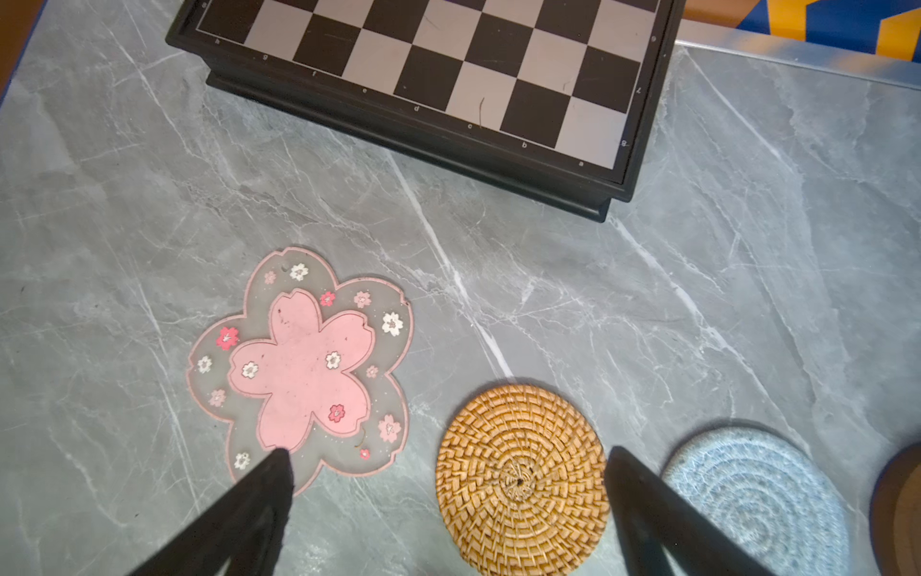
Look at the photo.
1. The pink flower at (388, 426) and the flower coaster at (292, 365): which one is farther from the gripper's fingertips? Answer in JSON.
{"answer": "flower coaster"}
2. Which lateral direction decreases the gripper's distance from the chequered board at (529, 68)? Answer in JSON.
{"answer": "right"}
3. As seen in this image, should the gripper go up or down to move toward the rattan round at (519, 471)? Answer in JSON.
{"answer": "down"}
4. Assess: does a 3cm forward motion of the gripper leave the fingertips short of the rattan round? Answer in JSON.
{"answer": true}
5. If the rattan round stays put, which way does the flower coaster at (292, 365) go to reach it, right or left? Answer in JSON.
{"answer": "right"}
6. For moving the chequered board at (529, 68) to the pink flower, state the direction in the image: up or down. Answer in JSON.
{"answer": "down"}
